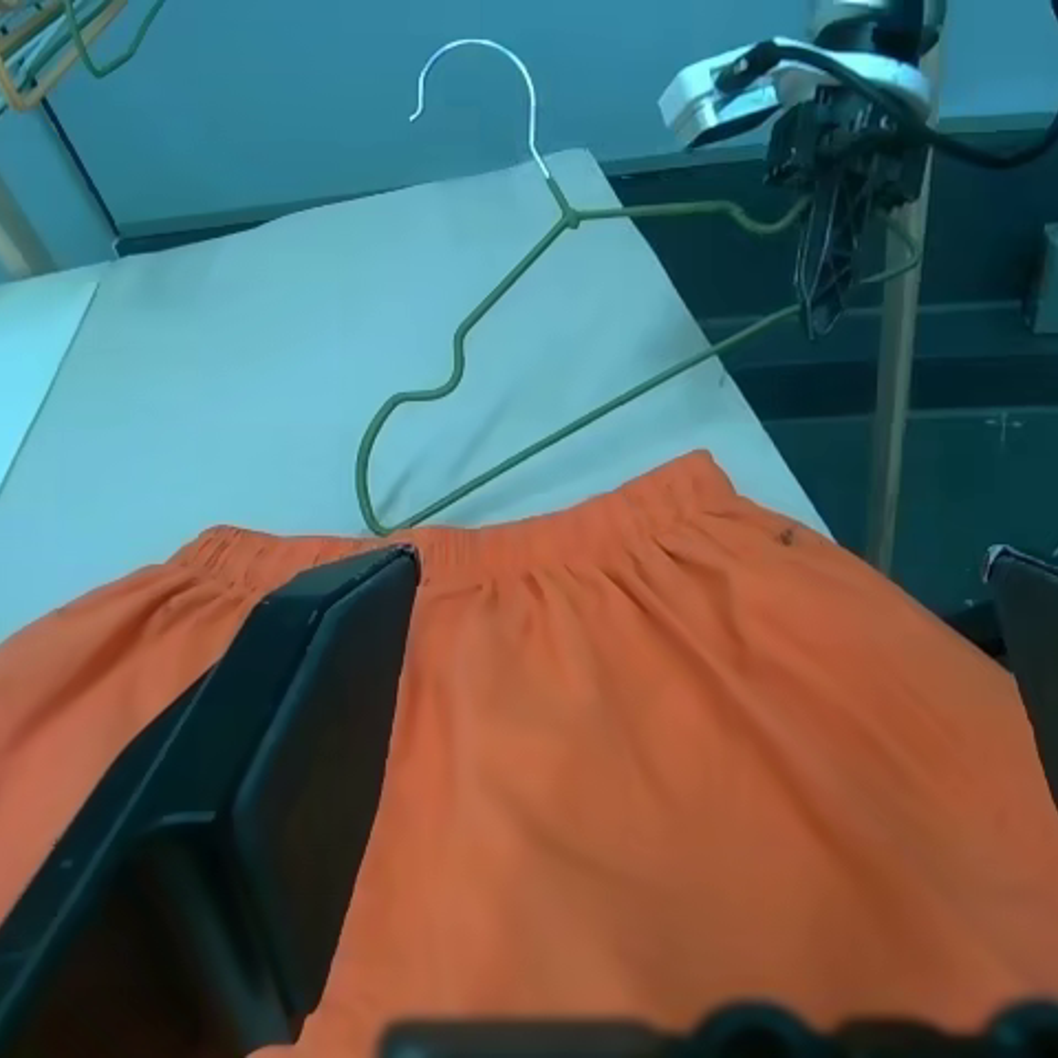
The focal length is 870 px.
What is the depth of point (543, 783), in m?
0.261
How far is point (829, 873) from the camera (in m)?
0.231
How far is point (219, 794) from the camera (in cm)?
6.1
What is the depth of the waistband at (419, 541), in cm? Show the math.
Actual size ≈ 21.8 cm
Edge pixels: (206, 575), (735, 492)
Size in pixels = √((735 - 206)² + (575 - 492)²) = 535 px
Depth = focal length · actual size / size in pixels = 870 · 21.8 / 535 = 35.5 cm
